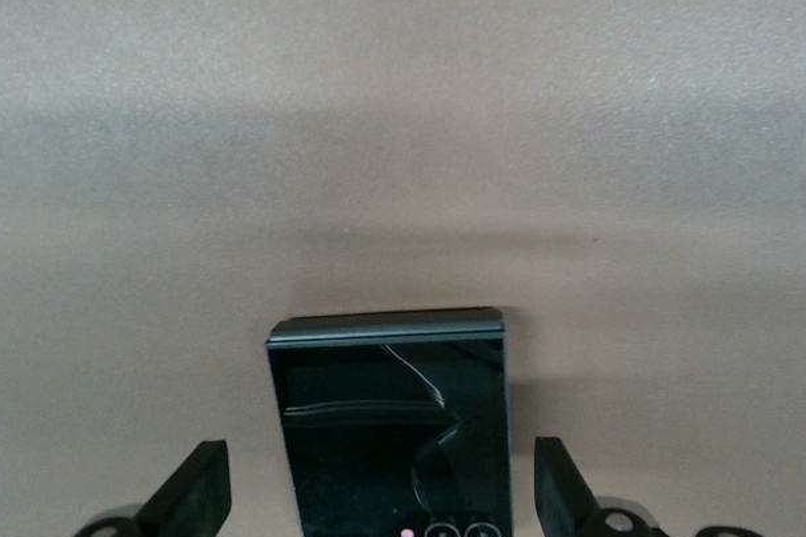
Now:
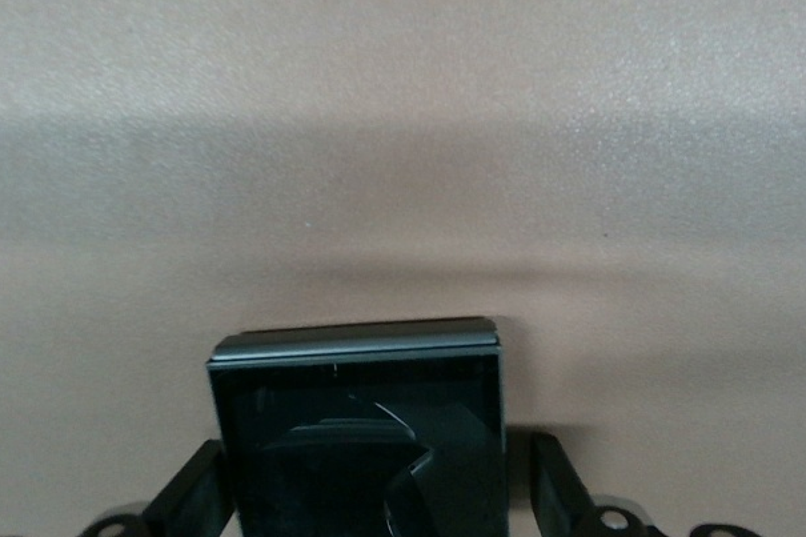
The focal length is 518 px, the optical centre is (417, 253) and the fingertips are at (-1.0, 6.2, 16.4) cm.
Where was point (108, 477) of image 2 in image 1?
[178, 431]
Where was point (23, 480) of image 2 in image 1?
[108, 432]
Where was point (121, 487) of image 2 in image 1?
[190, 440]
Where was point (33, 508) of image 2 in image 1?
[117, 456]
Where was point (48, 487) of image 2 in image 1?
[128, 438]
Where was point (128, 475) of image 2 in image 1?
[196, 432]
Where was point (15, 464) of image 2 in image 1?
[101, 418]
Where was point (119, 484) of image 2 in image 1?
[187, 440]
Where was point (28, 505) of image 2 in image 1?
[113, 453]
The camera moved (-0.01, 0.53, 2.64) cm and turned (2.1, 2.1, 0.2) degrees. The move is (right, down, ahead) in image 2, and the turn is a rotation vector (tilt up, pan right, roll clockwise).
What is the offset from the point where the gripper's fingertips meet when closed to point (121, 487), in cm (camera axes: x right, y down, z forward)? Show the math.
Same point in image 1: (190, 440)
Lens distortion: small
Without the rotation = (190, 440) rotated by (-2.1, -2.1, -0.2) degrees = (164, 466)
Parallax in x = 164 − 121 = 43 px
Pixels from centre = 164 − 417 = -253 px
Depth = (focal length × move right − pixels from centre × move ahead) / parallax = (518 × (-0.01) − (-253) × 2.64) / 43 = (-5.18 − (-667.92)) / 43 = 662.74 / 43 = 15.4 cm
Right of the camera = (x − centre x) × depth / focal length = (121 − 417) × 15.4 / 518 = -8.8 cm
Down from the camera = (y − centre y) × depth / focal length = (487 − 253) × 15.4 / 518 = 7.0 cm
From the fingertips = (right, down, depth) − fingertips = (-8.8, 7.0, 15.4) − (-1.0, 6.2, 16.4) = (-7.8, 0.8, -1.0) cm
Would closing now pinch that exact spot? no
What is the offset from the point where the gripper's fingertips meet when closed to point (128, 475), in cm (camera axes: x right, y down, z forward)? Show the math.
Same point in image 1: (196, 432)
Lens distortion: small
Without the rotation = (196, 432) rotated by (-2.1, -2.1, -0.2) degrees = (171, 458)
Parallax in x = 171 − 128 = 43 px
Pixels from centre = 171 − 417 = -246 px
Depth = (focal length × move right − pixels from centre × move ahead) / parallax = (518 × (-0.01) − (-246) × 2.64) / 43 = (-5.18 − (-649.44)) / 43 = 644.26 / 43 = 15.0 cm
Right of the camera = (x − centre x) × depth / focal length = (128 − 417) × 15.0 / 518 = -8.4 cm
Down from the camera = (y − centre y) × depth / focal length = (475 − 253) × 15.0 / 518 = 6.4 cm
From the fingertips = (right, down, depth) − fingertips = (-8.4, 6.4, 15.0) − (-1.0, 6.2, 16.4) = (-7.4, 0.2, -1.4) cm
Would closing now pinch that exact spot? no
